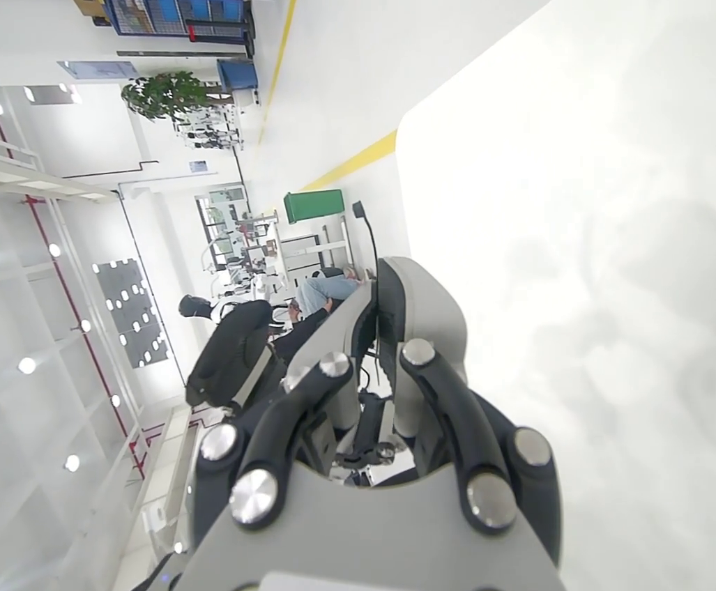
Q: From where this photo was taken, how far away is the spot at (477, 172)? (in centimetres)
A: 31.0 centimetres
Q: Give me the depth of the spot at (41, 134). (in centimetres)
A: 496.5 centimetres
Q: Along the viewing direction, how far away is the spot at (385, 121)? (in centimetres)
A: 169.3 centimetres
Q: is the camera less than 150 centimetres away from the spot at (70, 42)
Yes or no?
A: No
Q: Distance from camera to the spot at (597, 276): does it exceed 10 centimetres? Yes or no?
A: Yes
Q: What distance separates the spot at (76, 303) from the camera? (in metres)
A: 5.564 metres
